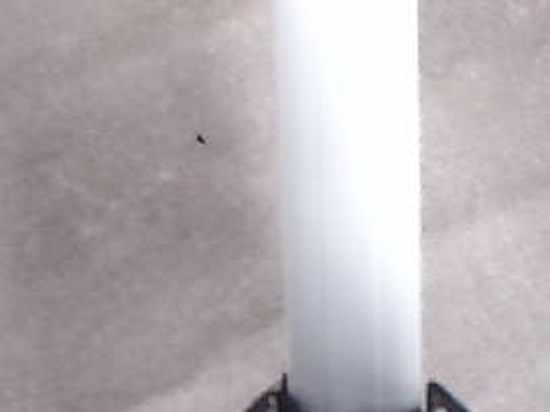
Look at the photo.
### Has the spot at column 92, row 339 got more than 60 centimeters of space between it and the camera?
A: Yes
B: No
B

### Pick the farther one: the spot at column 78, row 224 or the spot at column 295, row 43.
A: the spot at column 295, row 43
B: the spot at column 78, row 224
B

### what depth is the spot at column 232, row 43 at
A: 21.7 centimeters
B: 37.7 centimeters
B

### What's the additional depth of the spot at column 546, row 335 compared with the spot at column 313, row 210?
A: 23.0 centimeters
B: 45.9 centimeters
C: 91.7 centimeters
A

